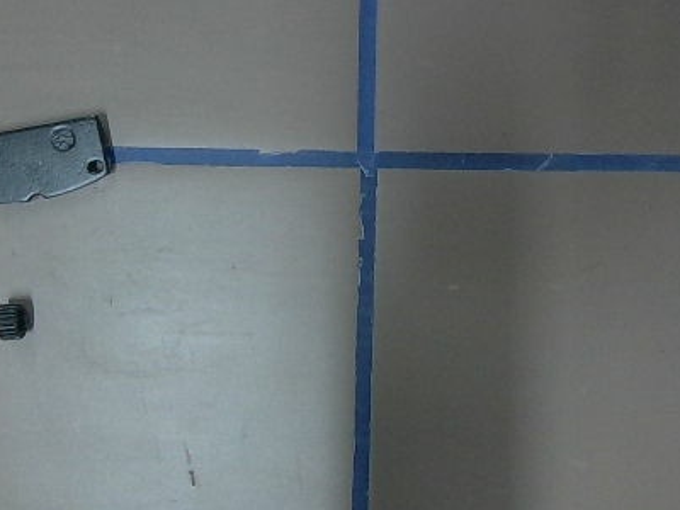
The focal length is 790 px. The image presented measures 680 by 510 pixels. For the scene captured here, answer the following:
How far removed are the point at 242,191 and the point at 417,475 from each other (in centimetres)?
20.1

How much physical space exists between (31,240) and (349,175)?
192mm

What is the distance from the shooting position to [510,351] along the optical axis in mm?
473

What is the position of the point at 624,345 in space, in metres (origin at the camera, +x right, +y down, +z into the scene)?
(0.169, 0.054, 0.474)

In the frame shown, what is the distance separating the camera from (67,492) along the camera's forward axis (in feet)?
1.568

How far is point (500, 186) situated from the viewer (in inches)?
18.23

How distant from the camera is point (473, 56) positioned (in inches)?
17.92

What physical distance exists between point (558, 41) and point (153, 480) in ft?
1.159

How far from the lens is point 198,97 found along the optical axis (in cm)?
45.5

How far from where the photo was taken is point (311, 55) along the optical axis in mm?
453

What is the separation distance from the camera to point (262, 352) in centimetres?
47.1

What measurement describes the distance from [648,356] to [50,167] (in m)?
0.368

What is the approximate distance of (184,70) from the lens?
0.453 metres

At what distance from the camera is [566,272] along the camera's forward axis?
46.9 centimetres

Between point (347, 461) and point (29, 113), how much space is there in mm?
280

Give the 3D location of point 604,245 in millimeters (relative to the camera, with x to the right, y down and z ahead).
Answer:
(155, -5, 468)

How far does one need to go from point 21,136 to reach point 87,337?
0.404 ft

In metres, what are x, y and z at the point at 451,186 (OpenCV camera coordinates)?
(0.065, -0.040, 0.462)
